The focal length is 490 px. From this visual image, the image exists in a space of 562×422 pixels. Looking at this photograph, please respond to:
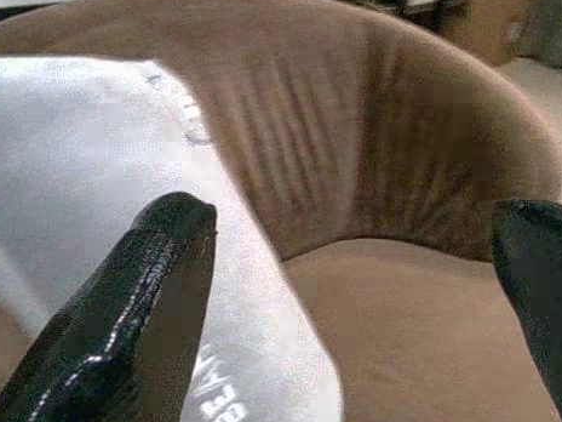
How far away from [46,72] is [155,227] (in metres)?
0.32

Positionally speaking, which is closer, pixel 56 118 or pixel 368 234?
pixel 56 118

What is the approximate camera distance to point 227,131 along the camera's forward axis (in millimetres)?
606

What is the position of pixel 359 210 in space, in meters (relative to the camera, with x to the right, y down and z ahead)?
(0.116, -0.001, 0.725)

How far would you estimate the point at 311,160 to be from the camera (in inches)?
26.51

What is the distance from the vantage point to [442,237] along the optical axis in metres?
0.71

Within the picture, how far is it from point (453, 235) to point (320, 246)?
0.637 feet

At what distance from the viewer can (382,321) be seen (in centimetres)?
56.9

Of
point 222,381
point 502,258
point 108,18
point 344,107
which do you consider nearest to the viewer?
point 502,258

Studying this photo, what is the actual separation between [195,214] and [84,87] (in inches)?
11.98

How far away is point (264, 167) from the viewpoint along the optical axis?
2.104 ft

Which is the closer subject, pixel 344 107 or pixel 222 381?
pixel 222 381

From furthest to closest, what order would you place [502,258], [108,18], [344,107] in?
[344,107], [108,18], [502,258]

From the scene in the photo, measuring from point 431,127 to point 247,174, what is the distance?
0.866 ft

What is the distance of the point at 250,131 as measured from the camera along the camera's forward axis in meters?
0.62

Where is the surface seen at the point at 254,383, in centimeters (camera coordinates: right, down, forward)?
(-1.7, 11.9, 35.0)

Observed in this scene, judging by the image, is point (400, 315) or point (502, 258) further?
point (400, 315)

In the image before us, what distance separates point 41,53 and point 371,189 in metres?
0.45

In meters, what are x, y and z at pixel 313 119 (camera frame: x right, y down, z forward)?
(0.044, -0.124, 0.663)

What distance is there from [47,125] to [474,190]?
53.7 cm

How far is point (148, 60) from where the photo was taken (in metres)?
0.55

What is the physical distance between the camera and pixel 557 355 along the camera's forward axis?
77 millimetres

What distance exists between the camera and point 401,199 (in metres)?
0.71
